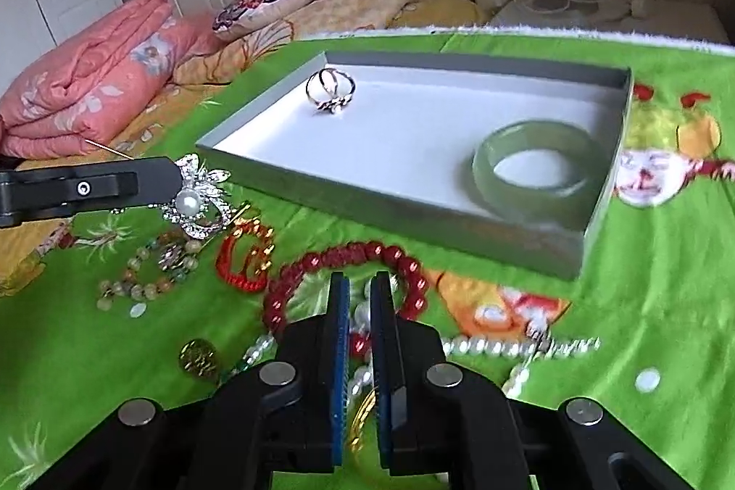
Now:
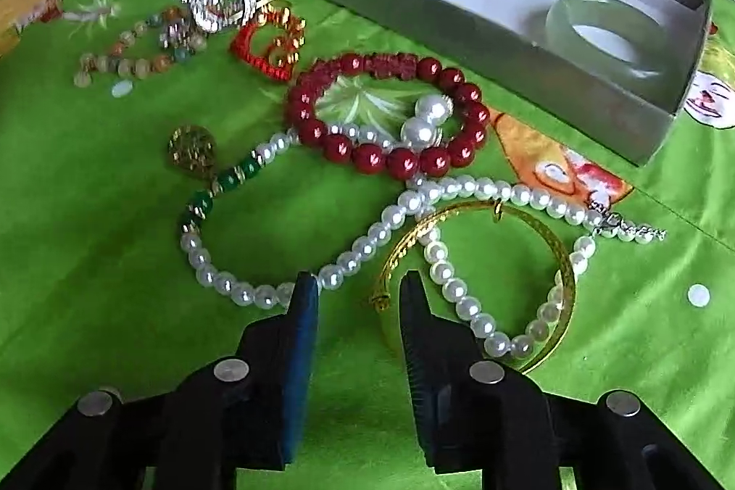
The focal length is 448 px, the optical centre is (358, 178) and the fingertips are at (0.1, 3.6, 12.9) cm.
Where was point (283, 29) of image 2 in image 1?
[256, 237]
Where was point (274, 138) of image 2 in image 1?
[259, 340]
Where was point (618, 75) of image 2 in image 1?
[540, 205]
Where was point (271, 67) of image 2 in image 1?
[247, 281]
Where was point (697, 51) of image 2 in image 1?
[616, 143]
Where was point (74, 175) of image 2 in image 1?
[112, 384]
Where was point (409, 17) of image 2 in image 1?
[355, 205]
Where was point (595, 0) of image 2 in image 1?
[515, 130]
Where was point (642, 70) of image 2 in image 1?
[568, 186]
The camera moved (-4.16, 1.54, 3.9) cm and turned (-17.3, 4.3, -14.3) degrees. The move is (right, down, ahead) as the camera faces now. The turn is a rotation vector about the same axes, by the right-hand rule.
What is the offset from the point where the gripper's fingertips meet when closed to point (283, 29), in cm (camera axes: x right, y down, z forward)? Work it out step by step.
In image 1: (256, 237)
Lens distortion: small
With the camera's turn undone = (256, 237) rotated by (17.3, -4.3, 14.3) degrees = (224, 69)
Shift in x = 224 - 283 = -59 px
Pixels from centre = 224 - 358 = -134 px
Depth = (focal length × move right - pixels from centre × move ahead) / shift = (448 × (-4.16) - (-134) × 3.9) / (-59) = (-1863.68 - (-522.6)) / (-59) = -1341.08 / (-59) = 22.7 cm
Right of the camera ≈ -4.0 cm
Down from the camera ≈ -8.0 cm
From the fingertips = (right, down, depth) - fingertips = (-4.0, -8.0, 22.7) - (0.1, 3.6, 12.9) = (-4.1, -11.6, 9.8) cm
Between the fingers? no
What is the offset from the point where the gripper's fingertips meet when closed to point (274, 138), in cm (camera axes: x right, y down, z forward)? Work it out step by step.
In image 1: (259, 340)
Lens distortion: too large to triangulate
Depth by eye ≈ 17.6 cm
Right of the camera = (x - centre x) × depth / focal length = (274 - 358) × 17.6 / 448 = -3.3 cm
Down from the camera = (y - centre y) × depth / focal length = (138 - 178) × 17.6 / 448 = -1.6 cm
From the fingertips = (right, down, depth) - fingertips = (-3.3, -1.6, 17.6) - (0.1, 3.6, 12.9) = (-3.4, -5.2, 4.7) cm
Between the fingers? no
